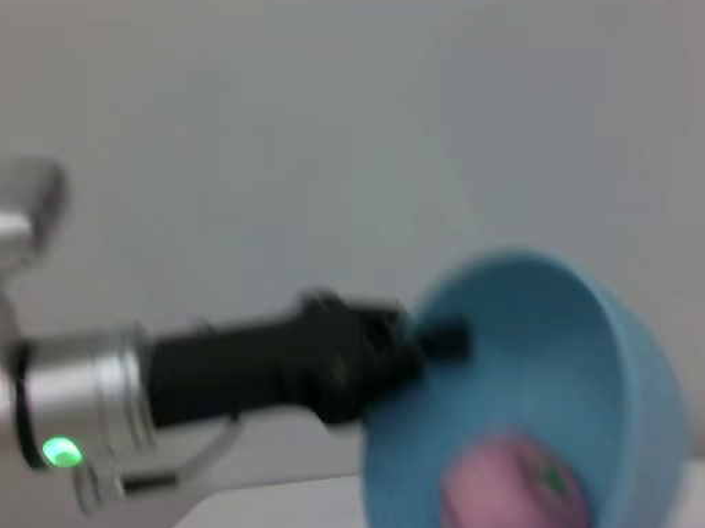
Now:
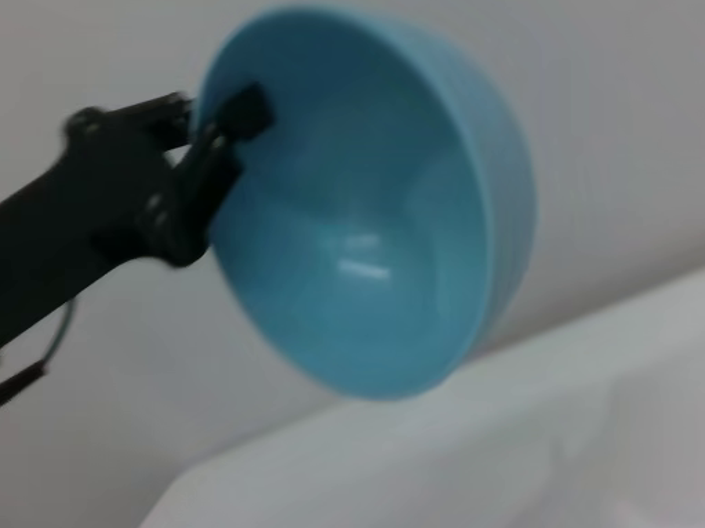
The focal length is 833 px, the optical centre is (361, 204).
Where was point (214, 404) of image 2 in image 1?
[271, 426]
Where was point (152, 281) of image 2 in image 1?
[236, 297]
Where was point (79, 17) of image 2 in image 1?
[221, 38]
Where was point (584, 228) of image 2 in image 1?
[689, 355]
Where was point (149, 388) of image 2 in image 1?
hidden
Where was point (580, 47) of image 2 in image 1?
out of view
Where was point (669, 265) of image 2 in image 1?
out of view
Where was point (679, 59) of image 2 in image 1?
out of view
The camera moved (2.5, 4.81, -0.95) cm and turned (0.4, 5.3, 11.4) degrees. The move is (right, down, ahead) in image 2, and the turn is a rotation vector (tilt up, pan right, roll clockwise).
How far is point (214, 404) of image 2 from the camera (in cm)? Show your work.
In image 1: (271, 426)
Lens distortion: small
Corrected for the turn = (271, 426) rotated by (-0.4, -5.3, -11.4) degrees = (240, 456)
Shift in y = 456 - 404 = 52 px
Pixels from centre = 456 - 204 = 252 px
Depth = (focal length * move down - pixels from centre * move ahead) / shift = (833 * 4.81 - 252 * (-0.95)) / 52 = (4006.73 - (-239.4)) / 52 = 4246.13 / 52 = 81.7 cm
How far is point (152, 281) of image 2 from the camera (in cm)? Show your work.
In image 1: (236, 297)
Lens distortion: small
Corrected for the turn = (236, 297) rotated by (-0.4, -5.3, -11.4) degrees = (178, 336)
Shift in y = 336 - 281 = 55 px
Pixels from centre = 336 - 204 = 132 px
Depth = (focal length * move down - pixels from centre * move ahead) / shift = (833 * 4.81 - 132 * (-0.95)) / 55 = (4006.73 - (-125.4)) / 55 = 4132.13 / 55 = 75.1 cm
